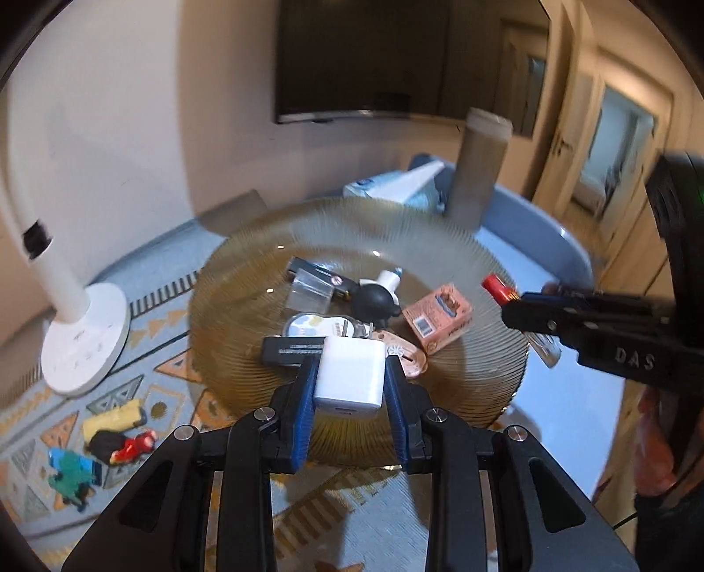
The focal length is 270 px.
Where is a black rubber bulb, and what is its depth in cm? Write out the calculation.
Pixel: (379, 302)
Opposite edges: (350, 296), (400, 313)
Size in pixels = sqrt((400 - 350)**2 + (313 - 296)**2) = 53 px
True size ~ 4.8 cm
Distance from the camera = focal length * true size / size in pixels = 270 * 4.8 / 53 = 24.5 cm
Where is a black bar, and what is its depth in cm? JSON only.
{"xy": [286, 350], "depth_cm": 20.0}
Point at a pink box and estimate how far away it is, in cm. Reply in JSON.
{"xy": [438, 317], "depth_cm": 23.2}
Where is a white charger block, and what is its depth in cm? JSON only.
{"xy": [350, 374], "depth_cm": 9.9}
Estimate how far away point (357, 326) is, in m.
0.234
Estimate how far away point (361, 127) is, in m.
0.417
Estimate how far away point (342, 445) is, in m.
0.149
